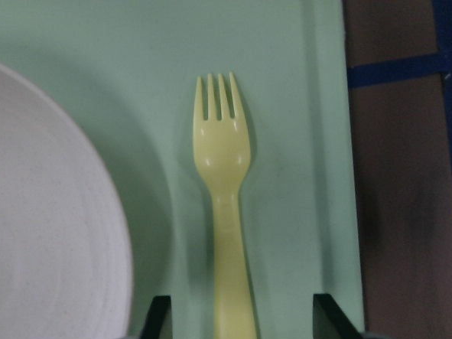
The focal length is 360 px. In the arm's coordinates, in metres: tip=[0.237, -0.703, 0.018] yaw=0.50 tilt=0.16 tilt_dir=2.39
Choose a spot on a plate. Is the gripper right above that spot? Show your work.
Plate: pixel (50, 252)
Where the gripper would land: (241, 308)
Offset right in the picture: about -0.092 m
Offset up in the picture: about 0.028 m
Picture right, in the arm's axes = (cos(yaw), sin(yaw)) = (cos(0.50), sin(0.50)) = (0.878, 0.479)
Picture up, in the arm's axes = (-sin(yaw), cos(yaw)) = (-0.479, 0.878)
Move = offset right * picture right + offset up * picture up = -0.092 * (0.878, 0.479) + 0.028 * (-0.479, 0.878) = (-0.094, -0.019) m
Goal = tip + move = (0.237, -0.703) + (-0.094, -0.019) = (0.143, -0.722) m
Length of the move = sqrt((-0.094)^2 + (-0.019)^2) = 0.096 m
Lined up (within 0.02 m)? 0.096 >= 0.02, so no
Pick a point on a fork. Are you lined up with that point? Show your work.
Fork: pixel (221, 141)
Where the gripper would land: (241, 308)
Offset right in the picture: about -0.007 m
Offset up in the picture: about 0.079 m
Picture right, in the arm's axes = (cos(yaw), sin(yaw)) = (cos(0.50), sin(0.50)) = (0.878, 0.479)
Picture up, in the arm's axes = (-sin(yaw), cos(yaw)) = (-0.479, 0.878)
Move = offset right * picture right + offset up * picture up = -0.007 * (0.878, 0.479) + 0.079 * (-0.479, 0.878) = (-0.044, 0.066) m
Goal = tip + move = (0.237, -0.703) + (-0.044, 0.066) = (0.193, -0.637) m
Length of the move = sqrt((-0.044)^2 + 0.066^2) = 0.079 m
Lined up (within 0.02 m)? 0.079 >= 0.02, so no
